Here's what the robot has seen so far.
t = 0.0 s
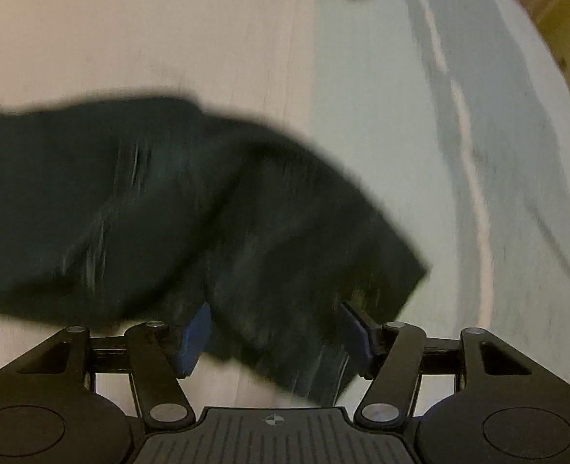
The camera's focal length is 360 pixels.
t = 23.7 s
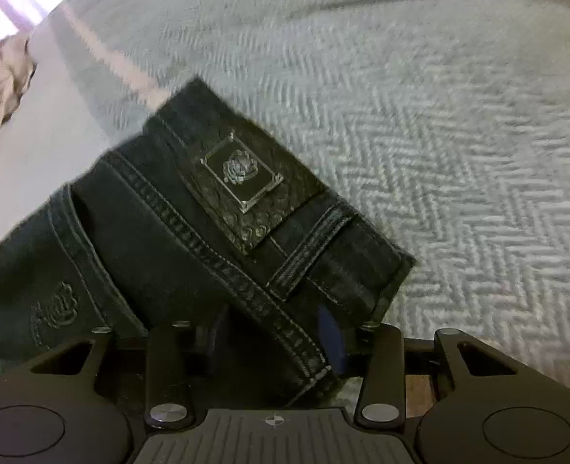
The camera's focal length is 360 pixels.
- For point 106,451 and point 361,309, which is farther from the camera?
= point 361,309
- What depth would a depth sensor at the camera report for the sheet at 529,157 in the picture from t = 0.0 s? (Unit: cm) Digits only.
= 55.5
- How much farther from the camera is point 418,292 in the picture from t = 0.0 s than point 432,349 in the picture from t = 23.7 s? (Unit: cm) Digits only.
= 29.6
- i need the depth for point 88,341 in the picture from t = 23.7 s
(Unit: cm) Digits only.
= 7.7
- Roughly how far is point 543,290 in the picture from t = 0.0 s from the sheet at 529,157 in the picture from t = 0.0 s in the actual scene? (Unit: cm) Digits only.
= 26.2
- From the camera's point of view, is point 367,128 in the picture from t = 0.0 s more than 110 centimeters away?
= No
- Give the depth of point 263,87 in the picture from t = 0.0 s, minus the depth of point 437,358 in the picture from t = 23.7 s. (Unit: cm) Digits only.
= 36.9
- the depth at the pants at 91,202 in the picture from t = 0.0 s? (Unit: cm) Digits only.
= 29.6
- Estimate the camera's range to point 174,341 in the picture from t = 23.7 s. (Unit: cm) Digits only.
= 8.4
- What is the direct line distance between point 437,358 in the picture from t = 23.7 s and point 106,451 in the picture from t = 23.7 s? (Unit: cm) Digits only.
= 7.6
